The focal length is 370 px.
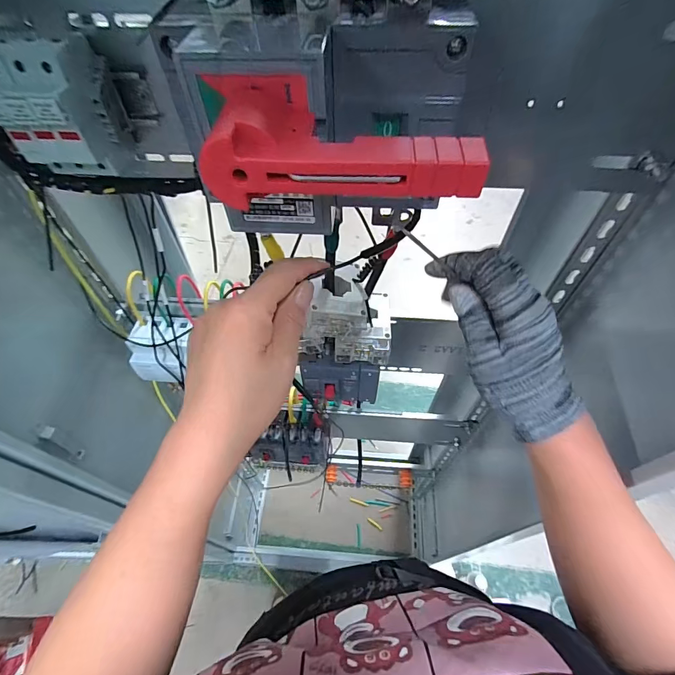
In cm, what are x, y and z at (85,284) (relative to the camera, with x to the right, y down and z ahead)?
(-30.2, -6.2, 44.1)

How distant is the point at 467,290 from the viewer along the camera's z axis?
256mm

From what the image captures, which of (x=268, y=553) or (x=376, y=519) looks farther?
(x=376, y=519)

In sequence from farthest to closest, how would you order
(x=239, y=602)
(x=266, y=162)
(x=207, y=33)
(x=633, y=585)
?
(x=239, y=602) > (x=633, y=585) > (x=207, y=33) > (x=266, y=162)

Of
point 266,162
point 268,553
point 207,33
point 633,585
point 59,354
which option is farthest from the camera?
point 268,553

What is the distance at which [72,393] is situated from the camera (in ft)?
1.515

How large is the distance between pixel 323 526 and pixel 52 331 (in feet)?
3.506

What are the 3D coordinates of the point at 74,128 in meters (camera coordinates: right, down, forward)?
(-0.173, -0.137, 0.245)

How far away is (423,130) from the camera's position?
0.236 metres

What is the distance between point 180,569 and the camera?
8.98 inches

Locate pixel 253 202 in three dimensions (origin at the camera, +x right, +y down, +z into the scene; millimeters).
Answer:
(-57, -91, 251)

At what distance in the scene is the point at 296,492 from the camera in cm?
125.2

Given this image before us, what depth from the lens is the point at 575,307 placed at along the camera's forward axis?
0.416 meters

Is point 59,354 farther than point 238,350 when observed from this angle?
Yes

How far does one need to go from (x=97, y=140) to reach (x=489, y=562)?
4.615 ft

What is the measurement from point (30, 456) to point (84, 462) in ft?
0.259

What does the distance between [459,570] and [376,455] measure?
44.5 cm

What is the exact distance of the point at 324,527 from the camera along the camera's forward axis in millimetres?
1236

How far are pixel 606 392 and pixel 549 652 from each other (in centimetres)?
25.4

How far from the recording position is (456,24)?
7.86 inches

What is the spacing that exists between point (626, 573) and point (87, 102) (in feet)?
1.586

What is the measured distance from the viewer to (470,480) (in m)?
0.770

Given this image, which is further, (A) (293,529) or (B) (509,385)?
(A) (293,529)
